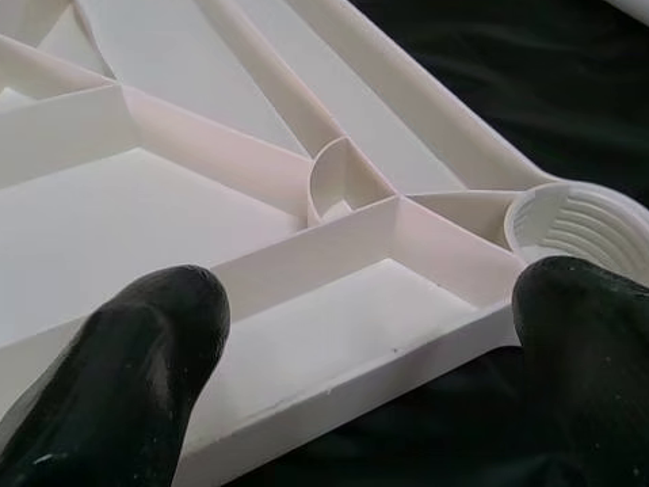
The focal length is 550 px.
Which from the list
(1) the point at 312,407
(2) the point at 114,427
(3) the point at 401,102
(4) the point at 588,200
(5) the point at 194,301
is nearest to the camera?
(2) the point at 114,427

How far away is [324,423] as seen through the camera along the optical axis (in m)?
0.14

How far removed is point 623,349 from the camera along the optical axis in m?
0.07

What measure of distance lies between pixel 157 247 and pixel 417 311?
0.281 feet

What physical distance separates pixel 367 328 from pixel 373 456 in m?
0.03

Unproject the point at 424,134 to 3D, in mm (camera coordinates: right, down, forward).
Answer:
(40, -43, 218)

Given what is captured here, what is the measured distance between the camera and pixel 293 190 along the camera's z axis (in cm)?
18.7

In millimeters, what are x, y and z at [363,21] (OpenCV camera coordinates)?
(18, -100, 247)

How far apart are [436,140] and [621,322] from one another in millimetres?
151

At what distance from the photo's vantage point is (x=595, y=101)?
0.24 meters

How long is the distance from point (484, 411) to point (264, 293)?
0.224ft

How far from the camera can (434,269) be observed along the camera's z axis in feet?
0.55

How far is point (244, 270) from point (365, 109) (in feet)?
0.36

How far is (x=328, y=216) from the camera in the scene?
185 mm

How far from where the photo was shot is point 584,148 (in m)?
0.22

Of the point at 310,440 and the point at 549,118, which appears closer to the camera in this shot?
the point at 310,440

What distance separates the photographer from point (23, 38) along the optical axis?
9.88 inches

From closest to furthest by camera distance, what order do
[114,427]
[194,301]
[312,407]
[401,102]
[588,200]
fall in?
[114,427] → [194,301] → [312,407] → [588,200] → [401,102]

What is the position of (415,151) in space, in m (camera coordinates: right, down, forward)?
(0.036, -0.036, 0.215)

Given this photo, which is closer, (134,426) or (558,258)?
(134,426)

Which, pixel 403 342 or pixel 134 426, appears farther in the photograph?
pixel 403 342

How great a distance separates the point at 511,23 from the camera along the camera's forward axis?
28.9cm

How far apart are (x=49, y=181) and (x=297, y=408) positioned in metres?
0.13
